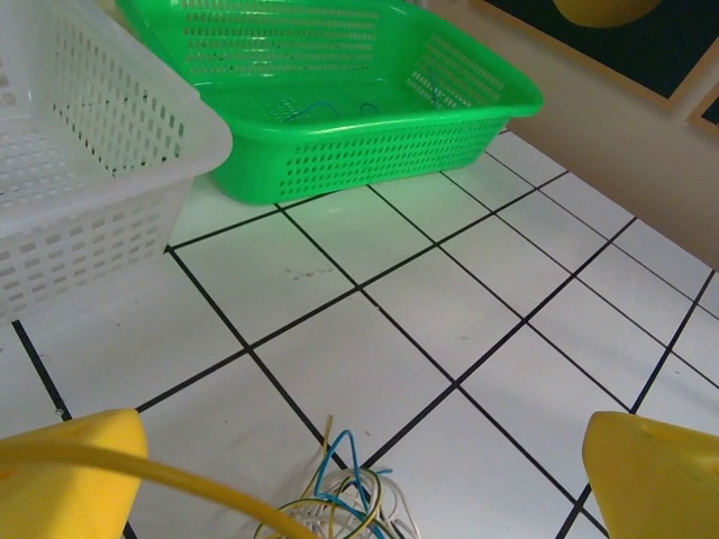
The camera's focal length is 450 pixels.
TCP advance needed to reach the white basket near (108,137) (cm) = 25.8
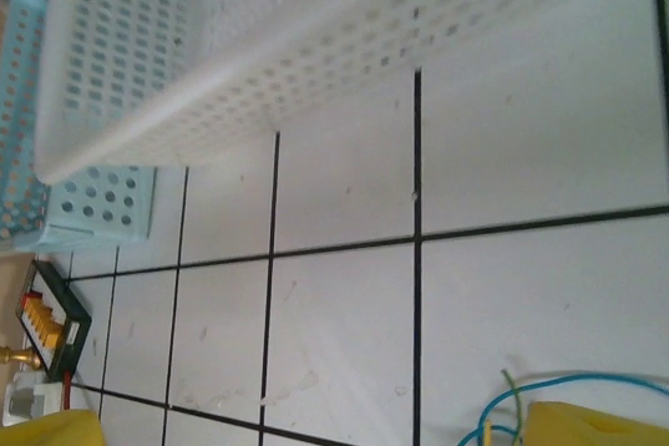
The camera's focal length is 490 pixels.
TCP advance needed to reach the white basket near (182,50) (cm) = 33.8
